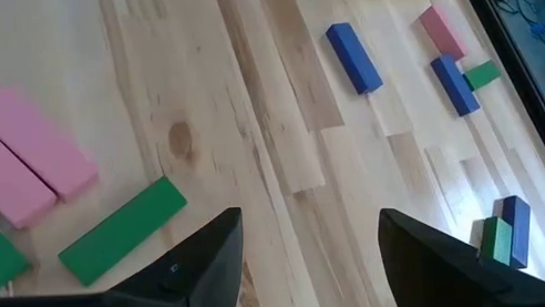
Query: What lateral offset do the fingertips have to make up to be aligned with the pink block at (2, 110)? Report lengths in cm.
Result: left 17.5 centimeters
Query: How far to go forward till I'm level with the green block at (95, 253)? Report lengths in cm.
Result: 7.5 centimeters
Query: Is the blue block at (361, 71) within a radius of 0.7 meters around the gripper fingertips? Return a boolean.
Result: true
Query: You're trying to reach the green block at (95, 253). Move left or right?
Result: left
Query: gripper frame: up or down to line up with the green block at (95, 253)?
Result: down
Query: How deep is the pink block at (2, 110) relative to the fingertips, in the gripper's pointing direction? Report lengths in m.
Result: 0.105 meters
